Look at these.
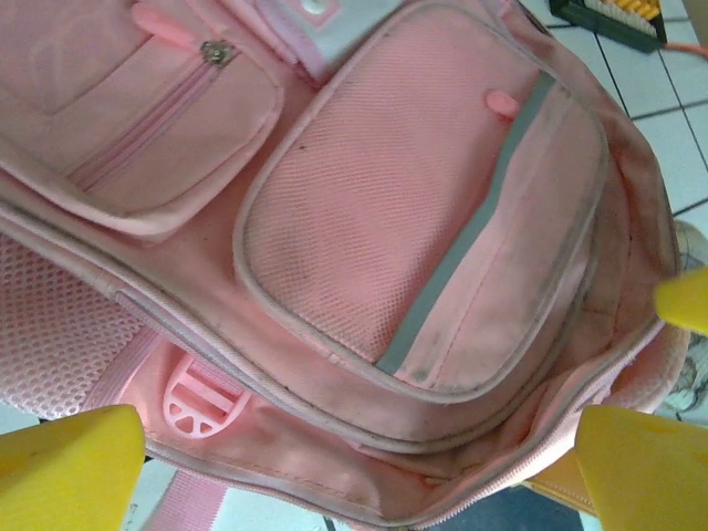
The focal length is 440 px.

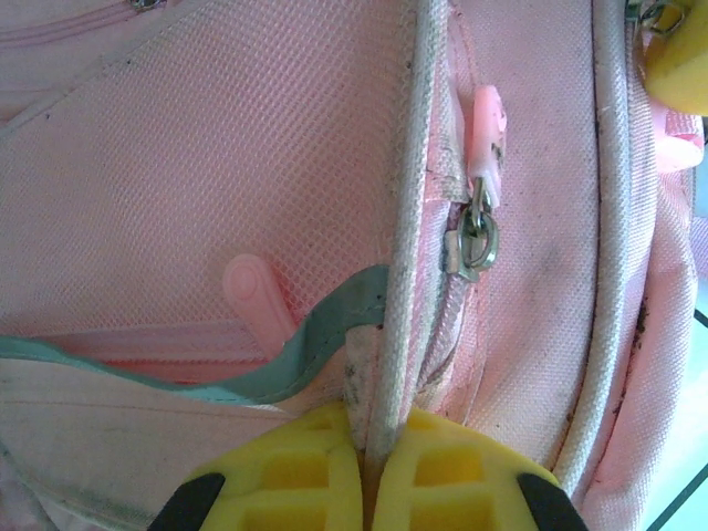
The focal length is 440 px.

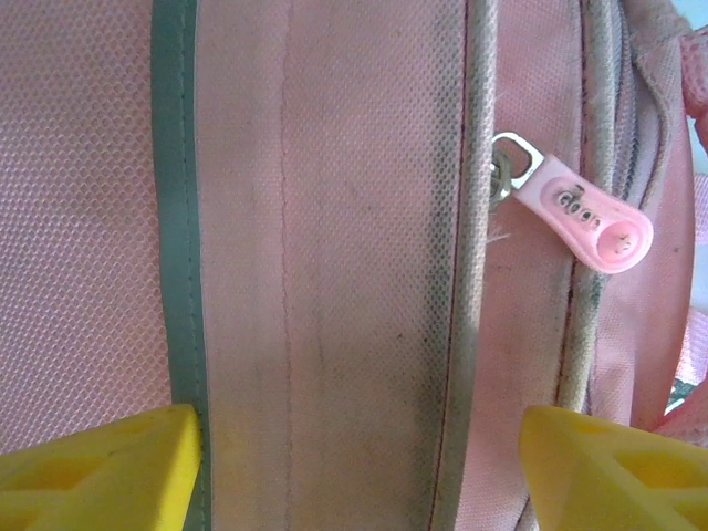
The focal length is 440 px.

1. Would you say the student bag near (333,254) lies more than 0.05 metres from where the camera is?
Yes
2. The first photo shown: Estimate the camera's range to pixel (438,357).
Somewhere near 0.190 metres.
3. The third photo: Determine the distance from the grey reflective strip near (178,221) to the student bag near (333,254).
Approximately 0.034 metres.
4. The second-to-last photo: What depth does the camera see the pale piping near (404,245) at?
Estimated at 0.077 metres.
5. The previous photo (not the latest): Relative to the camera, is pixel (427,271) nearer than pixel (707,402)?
Yes
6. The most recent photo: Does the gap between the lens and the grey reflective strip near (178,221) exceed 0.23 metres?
No
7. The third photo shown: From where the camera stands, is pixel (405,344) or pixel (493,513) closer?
Pixel (405,344) is in front.
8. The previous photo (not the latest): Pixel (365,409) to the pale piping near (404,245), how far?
Around 0.030 metres, point to point.
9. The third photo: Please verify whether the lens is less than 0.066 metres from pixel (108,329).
No
